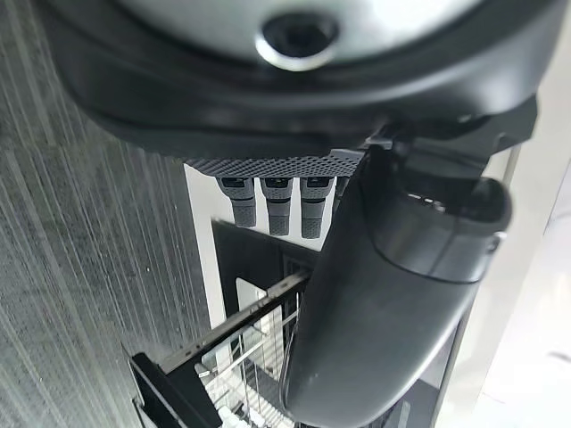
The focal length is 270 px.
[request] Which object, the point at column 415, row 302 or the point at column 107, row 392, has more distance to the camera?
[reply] The point at column 107, row 392
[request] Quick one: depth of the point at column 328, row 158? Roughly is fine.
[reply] About 4 in
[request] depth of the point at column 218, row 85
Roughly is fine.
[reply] About 2 in
